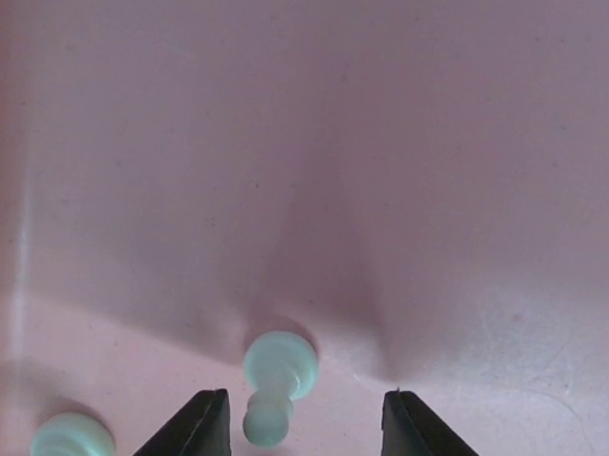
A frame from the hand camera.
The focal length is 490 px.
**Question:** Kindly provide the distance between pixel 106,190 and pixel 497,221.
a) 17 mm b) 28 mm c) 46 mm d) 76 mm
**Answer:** d) 76 mm

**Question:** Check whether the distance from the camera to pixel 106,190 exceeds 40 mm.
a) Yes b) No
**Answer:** a) Yes

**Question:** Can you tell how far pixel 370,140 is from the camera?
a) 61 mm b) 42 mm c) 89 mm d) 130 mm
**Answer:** c) 89 mm

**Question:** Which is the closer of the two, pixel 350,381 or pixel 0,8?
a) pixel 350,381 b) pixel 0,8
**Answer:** b) pixel 0,8

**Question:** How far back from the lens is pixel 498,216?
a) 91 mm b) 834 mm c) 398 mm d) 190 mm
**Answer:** a) 91 mm

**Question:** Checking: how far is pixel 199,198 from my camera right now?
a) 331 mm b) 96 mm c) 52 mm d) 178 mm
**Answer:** b) 96 mm

